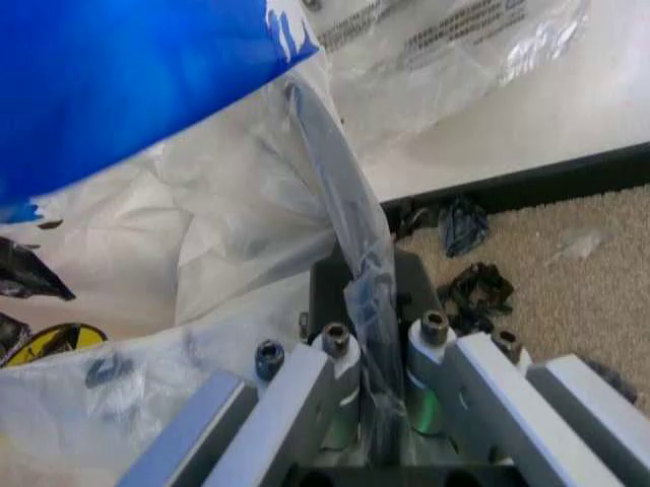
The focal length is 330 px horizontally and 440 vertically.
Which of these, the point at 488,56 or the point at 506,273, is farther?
the point at 506,273

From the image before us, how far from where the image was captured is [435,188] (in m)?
0.470

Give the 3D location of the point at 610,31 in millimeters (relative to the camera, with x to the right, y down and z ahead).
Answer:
(285, -159, 323)

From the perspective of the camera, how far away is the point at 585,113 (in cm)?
37.5

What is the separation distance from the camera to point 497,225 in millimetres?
465

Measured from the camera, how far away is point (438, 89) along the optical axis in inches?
11.43

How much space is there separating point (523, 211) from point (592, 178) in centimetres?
8.1

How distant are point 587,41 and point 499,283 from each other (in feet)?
0.706

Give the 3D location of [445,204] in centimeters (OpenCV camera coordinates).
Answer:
(17.7, -4.5, 47.4)

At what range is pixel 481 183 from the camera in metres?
0.450

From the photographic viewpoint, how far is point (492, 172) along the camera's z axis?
1.447 ft

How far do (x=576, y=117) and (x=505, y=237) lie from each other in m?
0.134

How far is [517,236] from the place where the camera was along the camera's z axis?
1.463ft

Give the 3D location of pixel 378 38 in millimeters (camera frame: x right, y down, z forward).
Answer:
(45, -126, 264)

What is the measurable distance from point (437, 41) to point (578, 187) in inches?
11.46

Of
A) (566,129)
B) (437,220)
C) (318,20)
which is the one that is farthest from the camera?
(437,220)

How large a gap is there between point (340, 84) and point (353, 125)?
2.9 cm

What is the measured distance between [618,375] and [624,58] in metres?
0.244

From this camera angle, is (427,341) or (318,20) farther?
(318,20)

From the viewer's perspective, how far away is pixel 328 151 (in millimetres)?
115

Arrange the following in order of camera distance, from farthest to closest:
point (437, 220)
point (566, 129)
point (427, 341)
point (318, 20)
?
point (437, 220) > point (566, 129) > point (318, 20) > point (427, 341)

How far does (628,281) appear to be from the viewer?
37.2 centimetres

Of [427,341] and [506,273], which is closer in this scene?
[427,341]
